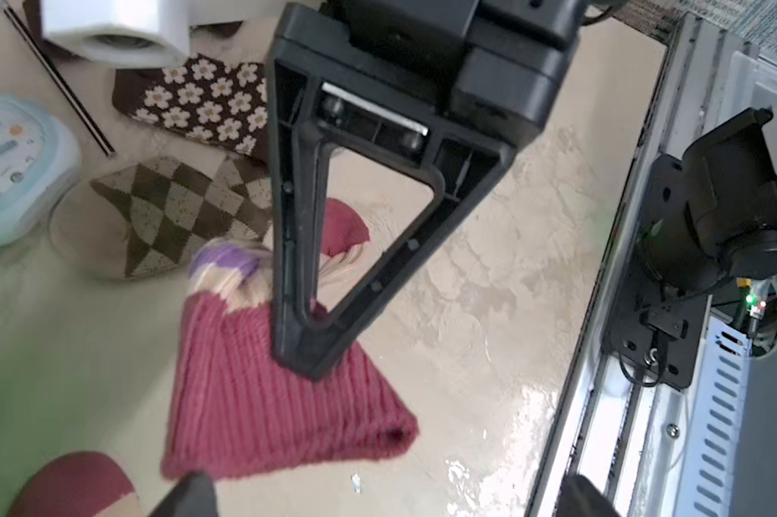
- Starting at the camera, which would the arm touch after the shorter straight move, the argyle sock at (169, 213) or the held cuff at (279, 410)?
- The held cuff
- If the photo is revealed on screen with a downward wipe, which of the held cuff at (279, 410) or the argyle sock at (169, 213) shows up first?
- The argyle sock
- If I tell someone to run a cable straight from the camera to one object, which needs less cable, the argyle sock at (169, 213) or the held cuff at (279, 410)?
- The held cuff
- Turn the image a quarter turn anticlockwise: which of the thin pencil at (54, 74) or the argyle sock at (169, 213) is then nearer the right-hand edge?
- The argyle sock
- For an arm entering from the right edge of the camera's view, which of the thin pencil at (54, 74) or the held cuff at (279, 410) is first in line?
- The held cuff
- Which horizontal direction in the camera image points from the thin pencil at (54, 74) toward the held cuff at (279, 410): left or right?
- Right
